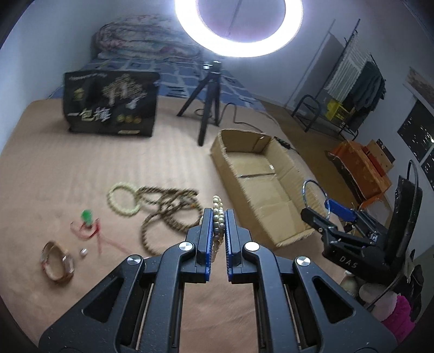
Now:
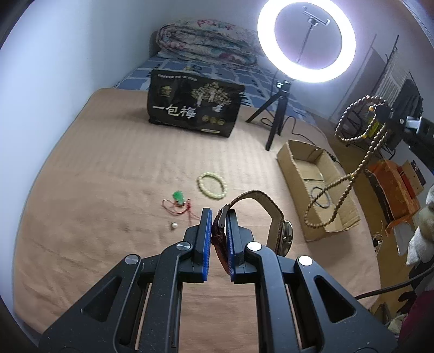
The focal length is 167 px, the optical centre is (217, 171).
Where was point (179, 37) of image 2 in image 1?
[119, 35]
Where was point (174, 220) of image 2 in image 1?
[83, 246]
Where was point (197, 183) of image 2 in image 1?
[107, 198]
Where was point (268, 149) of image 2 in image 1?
[201, 145]
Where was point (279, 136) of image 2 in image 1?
[217, 127]
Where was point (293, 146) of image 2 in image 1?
[228, 137]
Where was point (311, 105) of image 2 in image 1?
[265, 94]
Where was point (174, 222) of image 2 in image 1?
[83, 248]
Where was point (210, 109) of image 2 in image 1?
[124, 106]
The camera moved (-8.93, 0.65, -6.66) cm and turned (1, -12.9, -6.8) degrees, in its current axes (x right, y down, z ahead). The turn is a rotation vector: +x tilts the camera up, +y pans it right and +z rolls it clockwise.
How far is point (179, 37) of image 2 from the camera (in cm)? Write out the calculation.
Match in image 1: (119, 35)
Lens distortion: too large to triangulate
Depth by eye ≈ 77.7 cm
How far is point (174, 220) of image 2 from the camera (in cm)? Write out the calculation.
Match in image 1: (83, 246)
Lens distortion: too large to triangulate
Depth by eye ≈ 26.9 cm
